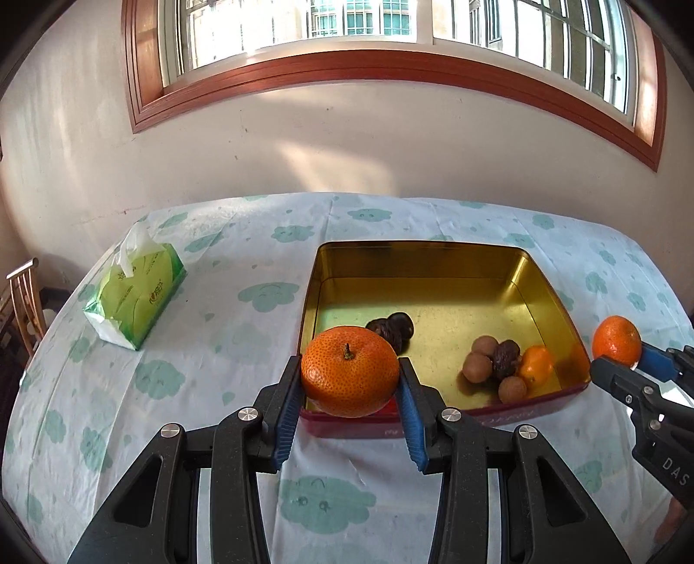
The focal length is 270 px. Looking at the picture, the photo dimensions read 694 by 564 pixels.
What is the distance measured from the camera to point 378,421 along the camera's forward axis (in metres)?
0.145

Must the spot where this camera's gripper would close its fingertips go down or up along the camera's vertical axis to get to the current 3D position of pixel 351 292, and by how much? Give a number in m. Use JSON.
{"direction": "up", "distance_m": 0.036}

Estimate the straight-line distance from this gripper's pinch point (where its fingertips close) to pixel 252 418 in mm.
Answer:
66

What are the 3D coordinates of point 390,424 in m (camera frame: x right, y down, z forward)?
(0.025, 0.080, 0.148)

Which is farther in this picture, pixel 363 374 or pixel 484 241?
pixel 484 241

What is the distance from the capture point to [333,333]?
108 millimetres

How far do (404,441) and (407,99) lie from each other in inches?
21.97

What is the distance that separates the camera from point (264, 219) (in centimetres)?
41.2

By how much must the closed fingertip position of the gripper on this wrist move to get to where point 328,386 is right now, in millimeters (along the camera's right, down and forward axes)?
(-7, 0, -35)

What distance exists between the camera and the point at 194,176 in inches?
22.50

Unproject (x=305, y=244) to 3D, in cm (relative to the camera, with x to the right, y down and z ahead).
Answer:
(-5.8, -6.6, 35.2)

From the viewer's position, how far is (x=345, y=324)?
25.4cm

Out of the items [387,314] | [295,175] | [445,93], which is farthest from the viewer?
[295,175]

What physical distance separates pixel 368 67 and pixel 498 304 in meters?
0.479

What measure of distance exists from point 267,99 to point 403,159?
324 mm

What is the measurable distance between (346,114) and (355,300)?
16.38 inches

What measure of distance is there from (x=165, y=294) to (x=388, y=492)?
0.313 m

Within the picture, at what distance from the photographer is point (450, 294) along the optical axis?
0.277 m

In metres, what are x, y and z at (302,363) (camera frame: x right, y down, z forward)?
(-0.019, 0.029, 0.106)

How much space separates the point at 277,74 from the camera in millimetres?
394

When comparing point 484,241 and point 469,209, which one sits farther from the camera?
point 469,209

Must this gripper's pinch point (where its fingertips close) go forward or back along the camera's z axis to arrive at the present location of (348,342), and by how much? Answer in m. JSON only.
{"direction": "back", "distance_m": 0.027}

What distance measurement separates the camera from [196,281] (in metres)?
0.309

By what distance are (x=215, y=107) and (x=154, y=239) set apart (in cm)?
33.3

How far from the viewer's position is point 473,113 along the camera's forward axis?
413 mm

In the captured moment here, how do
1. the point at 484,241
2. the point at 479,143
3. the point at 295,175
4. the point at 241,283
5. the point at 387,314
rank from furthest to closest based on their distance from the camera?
the point at 295,175, the point at 479,143, the point at 484,241, the point at 241,283, the point at 387,314
